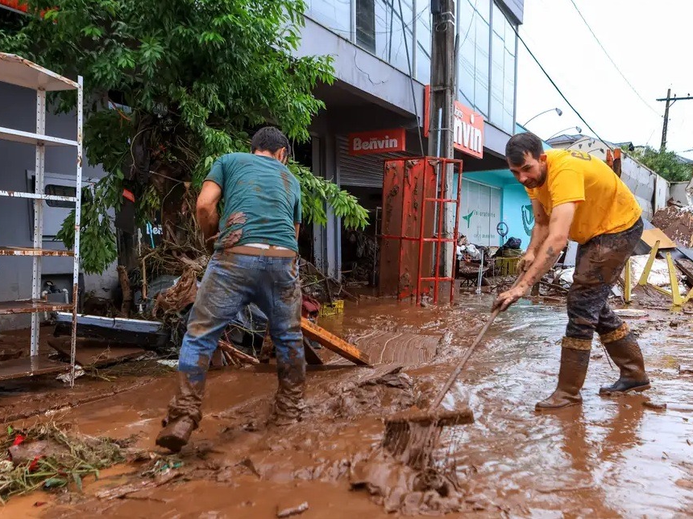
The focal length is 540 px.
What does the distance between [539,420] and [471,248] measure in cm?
1025

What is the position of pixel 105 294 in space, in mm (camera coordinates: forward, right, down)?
(7027, -2967, 431)

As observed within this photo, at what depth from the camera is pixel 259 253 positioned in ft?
9.60

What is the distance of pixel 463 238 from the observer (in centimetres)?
1345

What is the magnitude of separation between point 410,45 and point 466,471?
962cm

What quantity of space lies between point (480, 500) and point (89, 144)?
496 cm

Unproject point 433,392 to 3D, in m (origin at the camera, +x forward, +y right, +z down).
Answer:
(3.60, 0.59, 0.89)

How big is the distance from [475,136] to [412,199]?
373cm

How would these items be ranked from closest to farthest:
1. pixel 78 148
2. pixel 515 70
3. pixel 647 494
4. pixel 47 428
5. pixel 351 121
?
pixel 647 494, pixel 47 428, pixel 78 148, pixel 351 121, pixel 515 70

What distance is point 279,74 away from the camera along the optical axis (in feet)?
16.9

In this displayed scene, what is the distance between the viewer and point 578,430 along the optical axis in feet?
9.43

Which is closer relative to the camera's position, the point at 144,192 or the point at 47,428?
the point at 47,428

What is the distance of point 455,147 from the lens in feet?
33.9

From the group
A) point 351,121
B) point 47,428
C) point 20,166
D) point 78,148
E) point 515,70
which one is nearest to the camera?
point 47,428

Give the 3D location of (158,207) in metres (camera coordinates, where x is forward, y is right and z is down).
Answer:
(5.44, -1.81, -0.51)

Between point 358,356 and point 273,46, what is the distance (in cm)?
341

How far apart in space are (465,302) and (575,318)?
568 centimetres

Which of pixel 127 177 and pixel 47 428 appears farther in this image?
pixel 127 177

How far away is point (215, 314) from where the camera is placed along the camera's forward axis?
2.85m

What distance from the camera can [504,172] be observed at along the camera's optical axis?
17.6 metres

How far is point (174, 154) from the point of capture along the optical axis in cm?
542

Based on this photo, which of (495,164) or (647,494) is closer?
(647,494)

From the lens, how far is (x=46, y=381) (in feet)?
13.7
